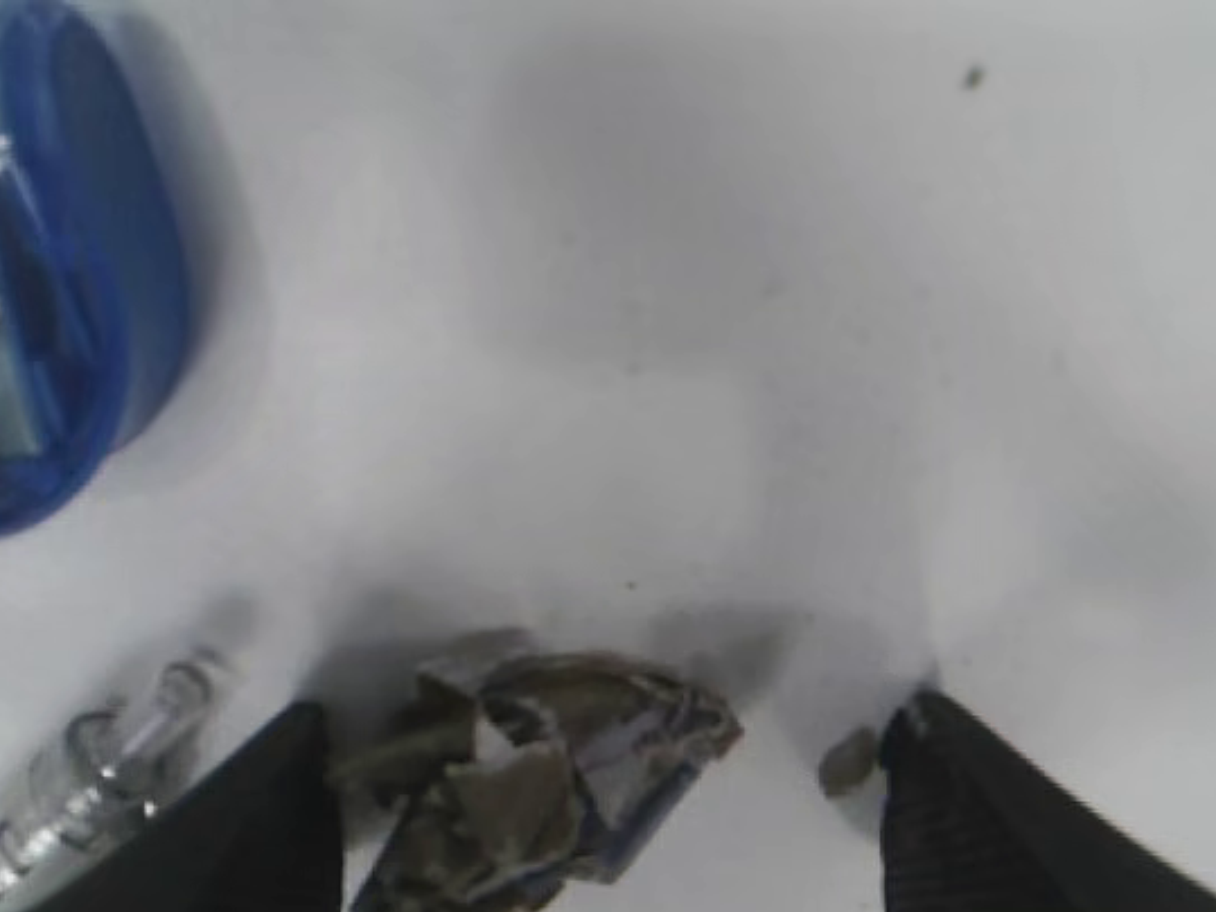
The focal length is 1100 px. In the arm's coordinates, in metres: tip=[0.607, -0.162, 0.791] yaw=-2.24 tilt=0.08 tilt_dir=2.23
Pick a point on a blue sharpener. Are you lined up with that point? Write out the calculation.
Blue sharpener: at (3, 272)
Spot straight below the gripper: (605, 732)
Offset right in the picture ≈ -0.043 m
Offset up in the picture ≈ 0.056 m
Picture right, in the arm's axes = (cos(yaw), sin(yaw)) = (cos(-2.24), sin(-2.24)) = (-0.620, -0.784)
Picture up, in the arm's axes = (-sin(yaw), cos(yaw)) = (0.784, -0.620)
Move = offset right × picture right + offset up × picture up = -0.043 × (-0.620, -0.784) + 0.056 × (0.784, -0.620) = (0.071, -0.001) m
New position = tip + move = (0.607, -0.162) + (0.071, -0.001) = (0.678, -0.163) m
Distance to move = √(0.071² + (-0.001)²) = 0.071 m
Lined up (within 0.02 m)? 0.071 ≥ 0.02, so no
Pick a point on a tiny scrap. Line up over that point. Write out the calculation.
Tiny scrap: at (844, 761)
Spot straight below the gripper: (605, 732)
Offset right in the picture ≈ 0.026 m
Offset up in the picture ≈ -0.002 m
Picture right, in the arm's axes = (cos(yaw), sin(yaw)) = (cos(-2.24), sin(-2.24)) = (-0.620, -0.784)
Picture up, in the arm's axes = (-sin(yaw), cos(yaw)) = (0.784, -0.620)
Move = offset right × picture right + offset up × picture up = 0.026 × (-0.620, -0.784) + (-0.002) × (0.784, -0.620) = (-0.018, -0.019) m
New position = tip + move = (0.607, -0.162) + (-0.018, -0.019) = (0.589, -0.181) m
Distance to move = √((-0.018)² + (-0.019)²) = 0.026 m
Lined up already (within 0.02 m)? 0.026 ≥ 0.02, so no
